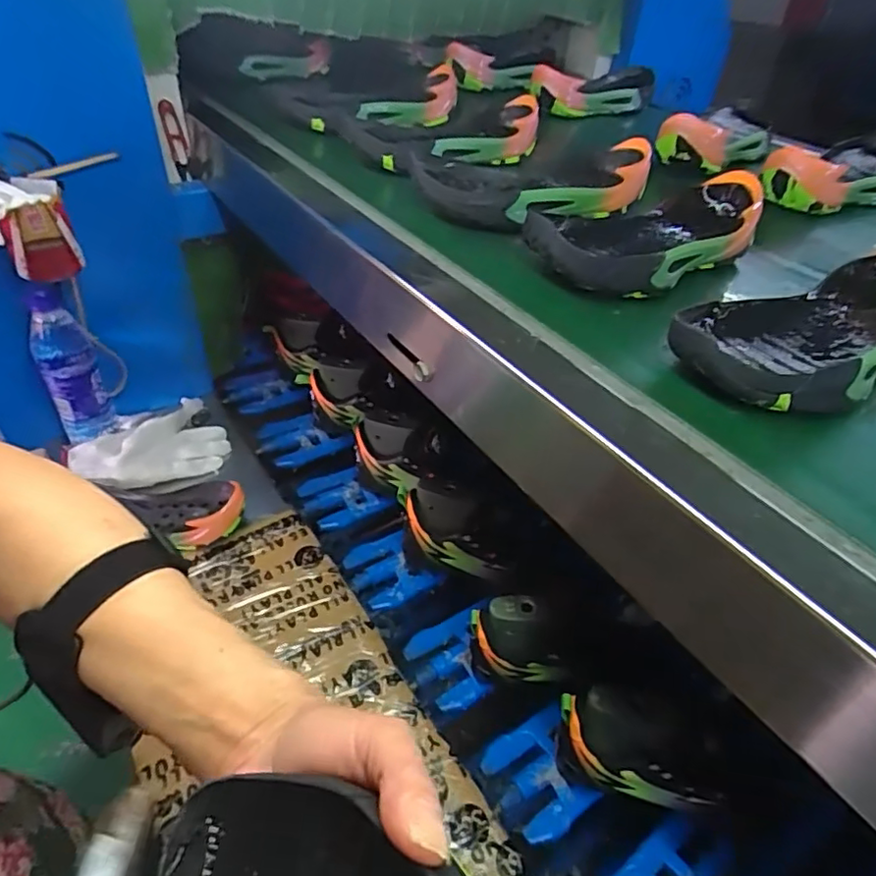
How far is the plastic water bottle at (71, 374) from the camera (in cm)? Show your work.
Endpoints: (33, 284), (98, 435)
Actual span ~ 20.4 cm
Apparent span = sqrt((98 - 33)**2 + (435 - 284)**2) = 164 px
Focal length ~ 590 px
Depth = focal length * actual span / apparent span = 590 * 20.4 / 164 = 73.4 cm
